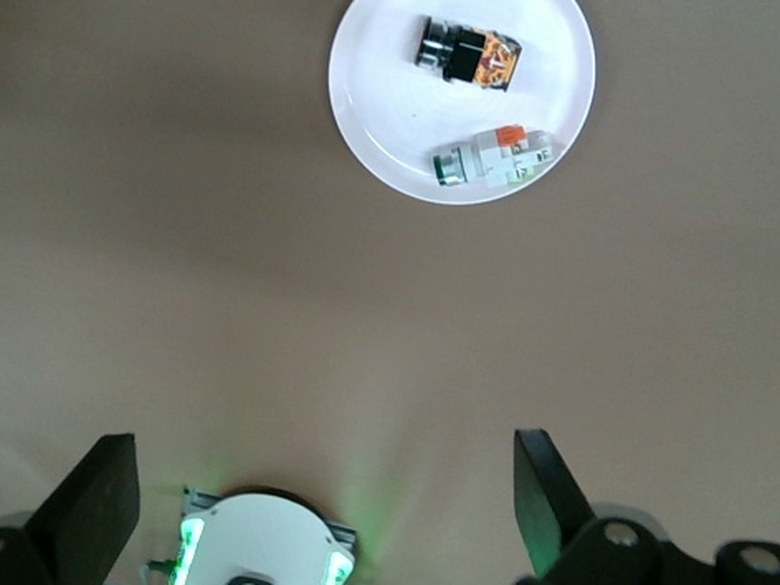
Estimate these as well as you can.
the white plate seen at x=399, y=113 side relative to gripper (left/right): Right.
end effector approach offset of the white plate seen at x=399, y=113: 0.326 meters.
